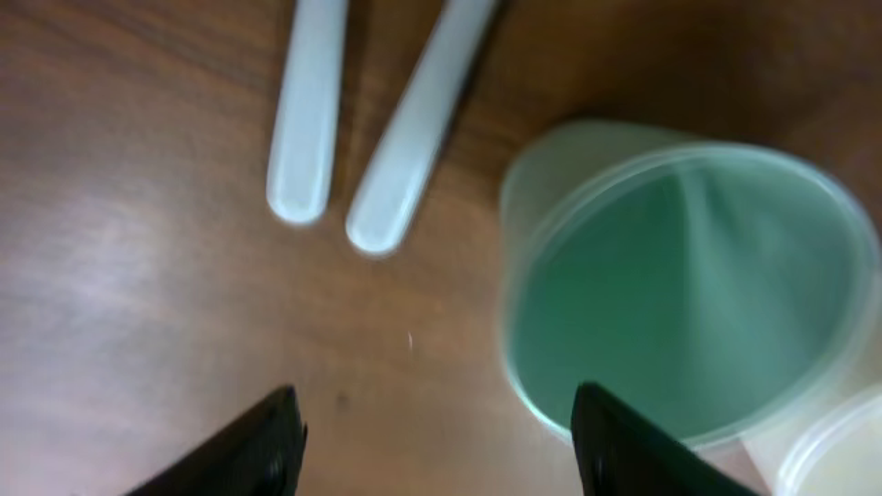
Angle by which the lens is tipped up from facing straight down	26 degrees
